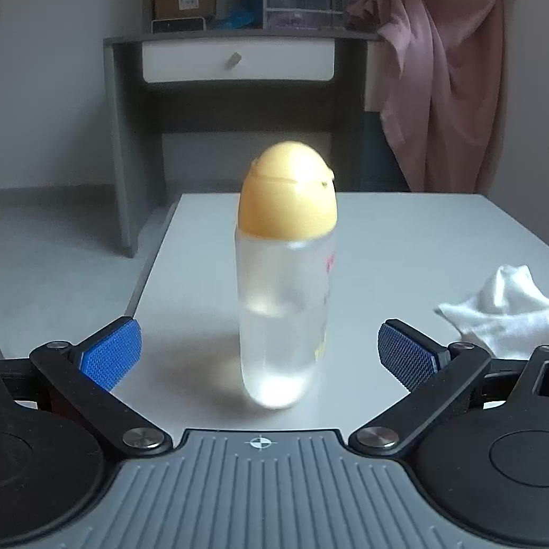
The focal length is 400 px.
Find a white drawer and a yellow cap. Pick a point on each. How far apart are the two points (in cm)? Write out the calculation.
White drawer: pixel (288, 57), depth ≈ 105.0 cm
Yellow cap: pixel (288, 201), depth ≈ 16.3 cm
Gap across the image ≈ 48.3 cm
Depth gap = 105.0 - 16.3 = 88.7 cm
Distance = √(gap across the image² + depth gap²) = √(48.3² + 88.7²) = 101.0 cm
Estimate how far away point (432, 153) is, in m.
1.110
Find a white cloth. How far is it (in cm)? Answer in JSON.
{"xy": [509, 318], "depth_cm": 22.7}
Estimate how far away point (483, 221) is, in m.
0.429
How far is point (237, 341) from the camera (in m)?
0.255
